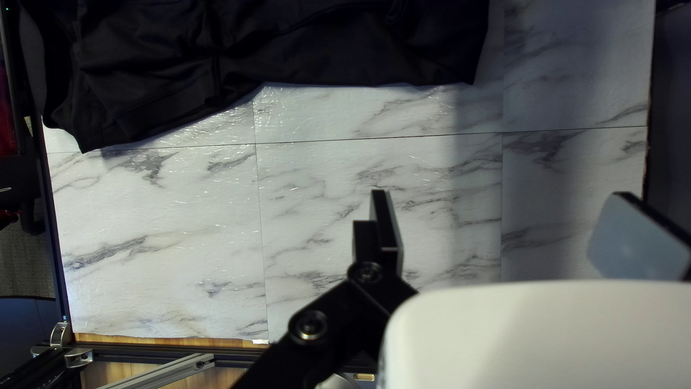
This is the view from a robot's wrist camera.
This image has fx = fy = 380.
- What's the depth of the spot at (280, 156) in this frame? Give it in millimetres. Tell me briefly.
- Maybe 490 mm.
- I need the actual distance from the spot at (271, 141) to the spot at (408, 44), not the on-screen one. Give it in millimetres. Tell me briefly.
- 204 mm
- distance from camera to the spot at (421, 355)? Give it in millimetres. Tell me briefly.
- I'd say 65 mm.
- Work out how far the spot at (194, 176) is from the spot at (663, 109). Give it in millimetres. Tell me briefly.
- Somewhere around 569 mm.
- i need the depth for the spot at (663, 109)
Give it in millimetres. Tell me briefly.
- Looks like 428 mm.
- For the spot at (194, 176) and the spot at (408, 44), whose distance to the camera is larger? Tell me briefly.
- Probably the spot at (194, 176).
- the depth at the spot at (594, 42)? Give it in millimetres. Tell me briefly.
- Roughly 428 mm from the viewpoint.
